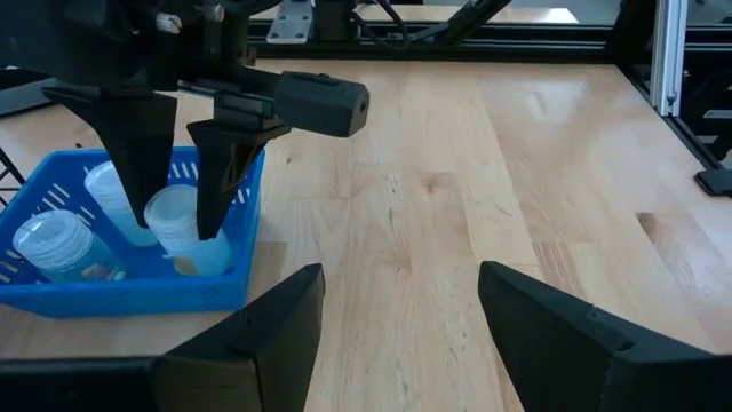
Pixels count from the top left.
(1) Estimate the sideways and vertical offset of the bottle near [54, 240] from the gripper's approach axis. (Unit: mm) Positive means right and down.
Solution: (-183, 29)
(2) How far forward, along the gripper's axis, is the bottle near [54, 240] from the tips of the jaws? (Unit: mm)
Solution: 86
